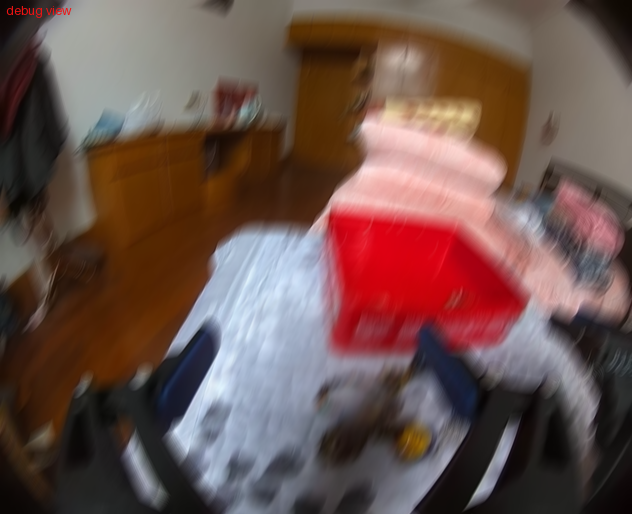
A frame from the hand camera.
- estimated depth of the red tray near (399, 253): 16.6 in
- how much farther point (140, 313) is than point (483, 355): 22.3 in
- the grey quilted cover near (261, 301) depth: 11.1 in
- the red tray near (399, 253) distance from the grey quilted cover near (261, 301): 10.3 in
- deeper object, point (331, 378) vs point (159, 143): Point (159, 143)
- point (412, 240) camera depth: 16.4 in
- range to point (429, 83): 94.0 in
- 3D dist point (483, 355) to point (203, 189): 75.6 in
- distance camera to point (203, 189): 65.9 in
